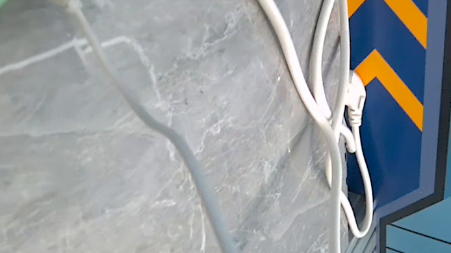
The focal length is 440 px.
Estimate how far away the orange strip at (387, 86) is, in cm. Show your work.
Real span ≈ 8.7 cm
Endpoints: (364, 60), (422, 126)
Apparent span = √((422 − 364)² + (126 − 60)²) = 88 px
Depth = focal length × real span ÷ apparent span = 440 × 8.7 ÷ 88 = 43.5 cm
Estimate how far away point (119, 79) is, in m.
0.17
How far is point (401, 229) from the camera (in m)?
0.52
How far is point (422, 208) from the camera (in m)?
0.49
